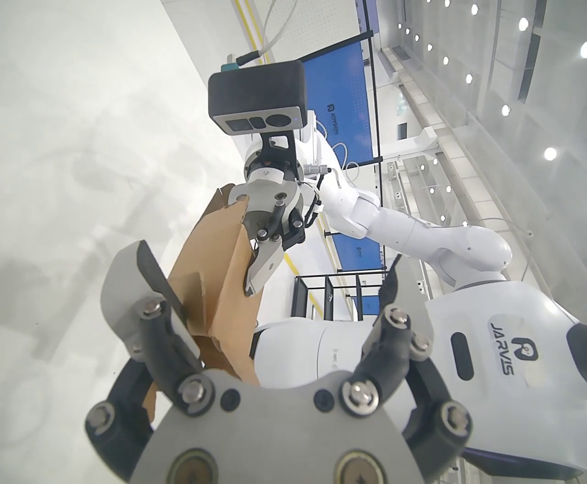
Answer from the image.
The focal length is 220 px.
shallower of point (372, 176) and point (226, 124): Point (226, 124).
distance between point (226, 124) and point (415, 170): 22.0 feet.
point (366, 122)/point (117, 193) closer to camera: Point (117, 193).
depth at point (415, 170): 18.2 feet.
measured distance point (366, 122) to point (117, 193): 10.0 feet.
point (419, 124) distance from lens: 16.8 feet.
